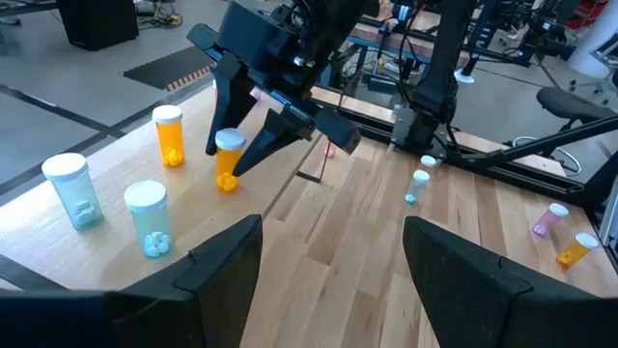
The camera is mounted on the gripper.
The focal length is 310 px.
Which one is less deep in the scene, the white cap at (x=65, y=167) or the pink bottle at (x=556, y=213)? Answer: The white cap.
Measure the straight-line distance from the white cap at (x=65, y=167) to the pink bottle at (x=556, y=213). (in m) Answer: Approximately 0.682m.
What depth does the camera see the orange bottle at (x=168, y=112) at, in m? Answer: Approximately 0.304m.
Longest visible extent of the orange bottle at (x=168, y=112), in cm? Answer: Approximately 6.4cm.
